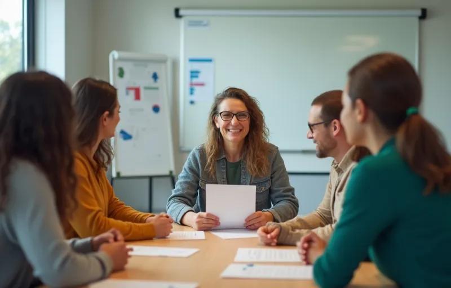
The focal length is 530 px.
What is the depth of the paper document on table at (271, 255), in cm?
185.4
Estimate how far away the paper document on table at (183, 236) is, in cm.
219.5
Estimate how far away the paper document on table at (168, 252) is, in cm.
189.6
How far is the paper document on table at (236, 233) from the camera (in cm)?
225.2
